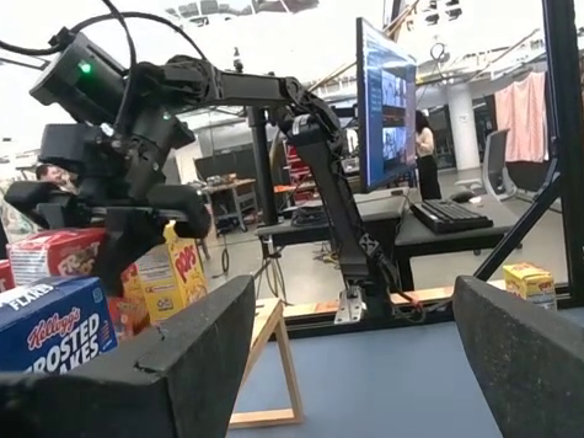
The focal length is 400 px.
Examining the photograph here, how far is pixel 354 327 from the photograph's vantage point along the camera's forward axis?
0.745 metres

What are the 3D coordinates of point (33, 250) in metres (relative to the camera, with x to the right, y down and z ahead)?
(-0.186, 0.023, 0.300)

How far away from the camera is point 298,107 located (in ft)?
1.959

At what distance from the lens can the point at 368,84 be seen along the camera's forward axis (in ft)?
3.274

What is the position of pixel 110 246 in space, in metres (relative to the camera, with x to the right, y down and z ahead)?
(-0.152, 0.023, 0.345)

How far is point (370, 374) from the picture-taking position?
58.9cm

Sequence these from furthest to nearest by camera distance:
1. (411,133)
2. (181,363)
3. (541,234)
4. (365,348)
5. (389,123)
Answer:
(541,234), (411,133), (389,123), (365,348), (181,363)

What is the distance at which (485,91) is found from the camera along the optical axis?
5.057 metres

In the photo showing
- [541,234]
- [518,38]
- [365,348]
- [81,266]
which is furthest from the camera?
[518,38]

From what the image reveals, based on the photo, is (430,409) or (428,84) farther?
(428,84)

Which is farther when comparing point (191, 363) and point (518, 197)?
point (518, 197)

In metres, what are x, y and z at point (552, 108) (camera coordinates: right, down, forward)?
(0.420, -0.178, 0.612)

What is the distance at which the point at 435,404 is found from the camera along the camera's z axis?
0.492 m

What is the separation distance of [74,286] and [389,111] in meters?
1.091

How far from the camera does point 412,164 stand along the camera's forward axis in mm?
1496

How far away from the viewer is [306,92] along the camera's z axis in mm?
604

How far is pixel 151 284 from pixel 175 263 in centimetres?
3.1

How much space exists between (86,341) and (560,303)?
731 mm

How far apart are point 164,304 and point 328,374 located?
1.023 feet

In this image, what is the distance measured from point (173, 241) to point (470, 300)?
14.59 inches

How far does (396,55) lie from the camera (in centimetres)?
121.2

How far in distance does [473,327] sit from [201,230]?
31.1 cm

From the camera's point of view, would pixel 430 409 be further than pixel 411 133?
No
